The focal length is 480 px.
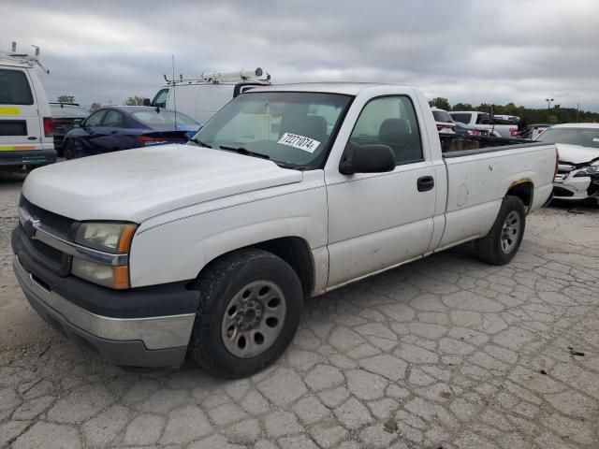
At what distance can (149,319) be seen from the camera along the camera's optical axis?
2.51 metres

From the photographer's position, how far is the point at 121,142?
8.78 meters

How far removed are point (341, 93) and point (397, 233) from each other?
1163 millimetres

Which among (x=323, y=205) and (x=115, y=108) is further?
(x=115, y=108)

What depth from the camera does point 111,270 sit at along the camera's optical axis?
8.02ft

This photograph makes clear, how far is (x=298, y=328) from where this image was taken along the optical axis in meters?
3.56

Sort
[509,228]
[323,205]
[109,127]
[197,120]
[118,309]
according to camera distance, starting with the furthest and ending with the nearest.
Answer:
1. [197,120]
2. [109,127]
3. [509,228]
4. [323,205]
5. [118,309]

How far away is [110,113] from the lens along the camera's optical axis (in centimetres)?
962

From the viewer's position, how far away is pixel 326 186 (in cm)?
322

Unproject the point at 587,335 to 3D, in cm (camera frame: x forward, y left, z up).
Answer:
(378, -226, -87)

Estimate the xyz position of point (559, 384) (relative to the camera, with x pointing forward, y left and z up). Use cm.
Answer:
(310, -167, -103)

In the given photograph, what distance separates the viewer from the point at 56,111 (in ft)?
46.0

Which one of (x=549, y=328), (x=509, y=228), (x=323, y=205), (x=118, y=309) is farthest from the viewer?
(x=509, y=228)

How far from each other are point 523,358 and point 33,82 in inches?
342

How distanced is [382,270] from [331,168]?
3.49 ft

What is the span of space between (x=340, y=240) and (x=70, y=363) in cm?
196

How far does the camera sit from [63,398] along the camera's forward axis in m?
2.81

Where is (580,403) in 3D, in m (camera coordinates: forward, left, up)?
(2.92, -1.70, -1.09)

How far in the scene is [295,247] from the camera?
3230 mm

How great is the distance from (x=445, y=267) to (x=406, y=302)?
1.15 metres

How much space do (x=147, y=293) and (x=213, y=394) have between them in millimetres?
795

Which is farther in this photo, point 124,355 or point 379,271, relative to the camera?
point 379,271
